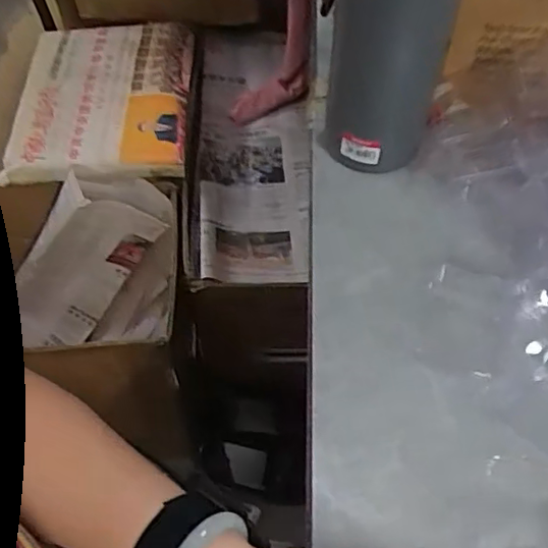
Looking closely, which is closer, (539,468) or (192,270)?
(539,468)

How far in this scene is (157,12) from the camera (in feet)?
3.569

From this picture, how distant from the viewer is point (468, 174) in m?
0.480

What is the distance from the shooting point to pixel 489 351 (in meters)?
0.433

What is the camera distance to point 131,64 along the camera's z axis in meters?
1.050

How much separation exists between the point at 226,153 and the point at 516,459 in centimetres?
75.6

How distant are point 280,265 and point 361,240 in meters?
0.426

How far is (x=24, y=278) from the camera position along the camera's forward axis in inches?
42.42

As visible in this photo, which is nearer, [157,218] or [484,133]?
[484,133]

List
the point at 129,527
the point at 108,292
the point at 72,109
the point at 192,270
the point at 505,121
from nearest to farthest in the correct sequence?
1. the point at 129,527
2. the point at 505,121
3. the point at 192,270
4. the point at 72,109
5. the point at 108,292

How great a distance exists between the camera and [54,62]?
109.4 centimetres

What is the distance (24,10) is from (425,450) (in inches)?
79.91

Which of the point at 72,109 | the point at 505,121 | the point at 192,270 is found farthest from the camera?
the point at 72,109

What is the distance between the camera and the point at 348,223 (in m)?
0.504

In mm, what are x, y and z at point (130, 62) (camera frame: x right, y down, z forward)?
(-244, -360, 1055)

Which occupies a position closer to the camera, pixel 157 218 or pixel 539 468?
pixel 539 468

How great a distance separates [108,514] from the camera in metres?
0.364

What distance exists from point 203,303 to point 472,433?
1.825 feet

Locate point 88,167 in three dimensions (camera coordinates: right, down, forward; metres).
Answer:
(-0.279, -0.160, 0.930)

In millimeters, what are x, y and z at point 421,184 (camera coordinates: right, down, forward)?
(118, -72, 505)

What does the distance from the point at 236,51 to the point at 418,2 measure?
2.540 feet

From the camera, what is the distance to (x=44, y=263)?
104.9 cm
